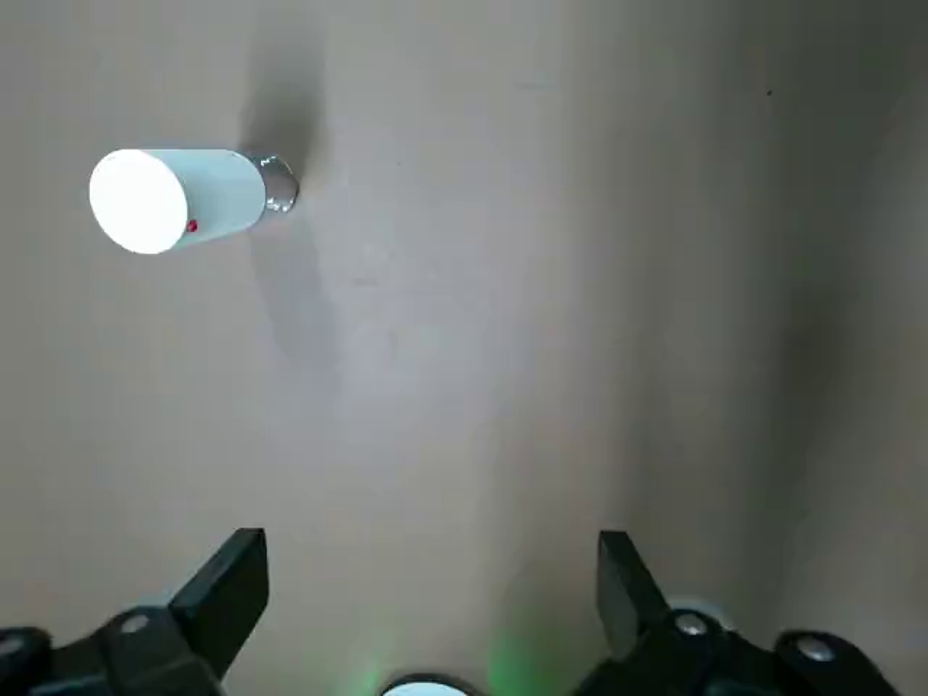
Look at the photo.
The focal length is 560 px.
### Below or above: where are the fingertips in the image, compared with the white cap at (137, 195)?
Below.

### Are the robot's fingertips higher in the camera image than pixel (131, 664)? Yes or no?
Yes.

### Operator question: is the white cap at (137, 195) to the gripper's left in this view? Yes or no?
Yes.

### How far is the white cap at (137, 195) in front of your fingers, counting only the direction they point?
7.1 inches.

